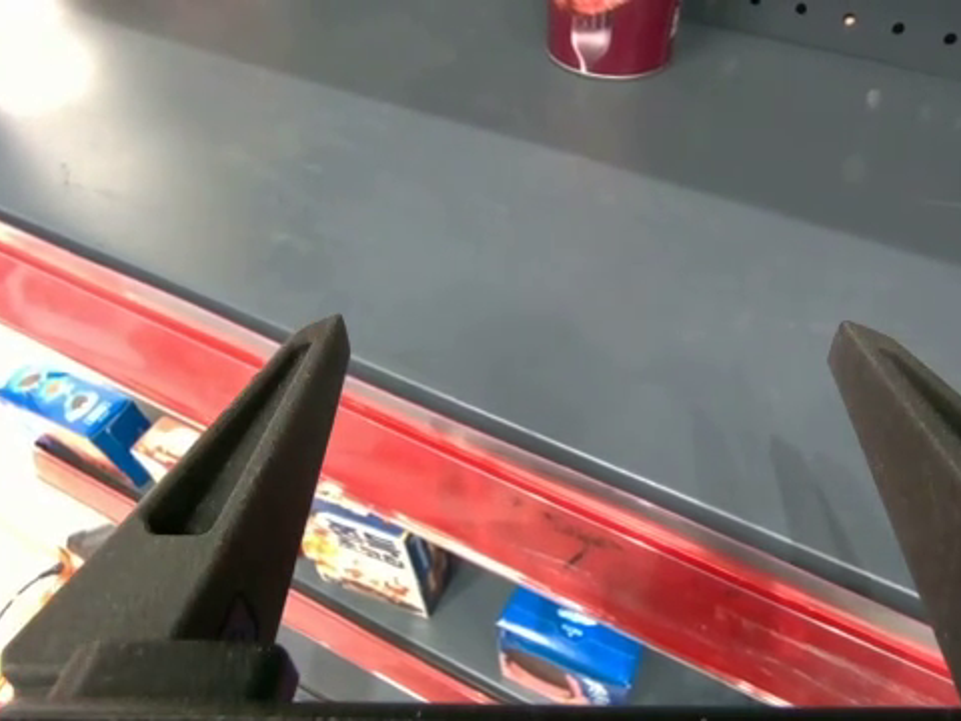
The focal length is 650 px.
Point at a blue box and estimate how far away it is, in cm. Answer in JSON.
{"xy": [565, 657], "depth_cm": 41.3}
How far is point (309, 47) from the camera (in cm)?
34.0
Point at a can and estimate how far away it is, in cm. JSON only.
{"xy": [611, 37], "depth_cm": 31.5}
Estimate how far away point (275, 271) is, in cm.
23.8
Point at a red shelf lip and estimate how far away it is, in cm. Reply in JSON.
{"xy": [765, 627], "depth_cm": 18.2}
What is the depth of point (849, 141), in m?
0.297
